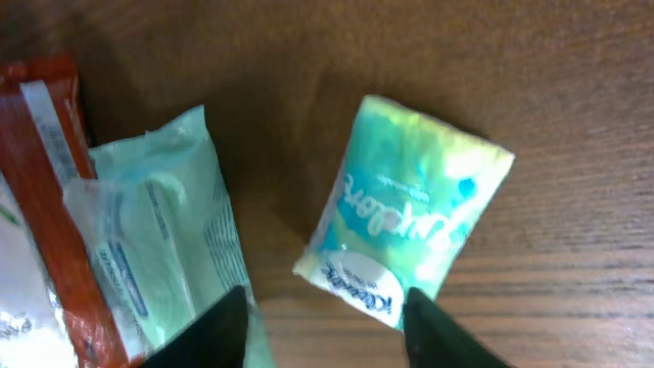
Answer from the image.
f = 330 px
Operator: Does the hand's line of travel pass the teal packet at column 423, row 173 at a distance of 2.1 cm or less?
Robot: No.
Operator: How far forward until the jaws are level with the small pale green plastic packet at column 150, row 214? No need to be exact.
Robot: 3 cm.
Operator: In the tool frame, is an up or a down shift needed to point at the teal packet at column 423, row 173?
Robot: Up.
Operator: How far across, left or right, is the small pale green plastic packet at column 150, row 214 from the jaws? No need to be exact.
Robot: Left 6 cm.
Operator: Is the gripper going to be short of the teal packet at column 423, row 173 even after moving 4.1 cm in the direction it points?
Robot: No.
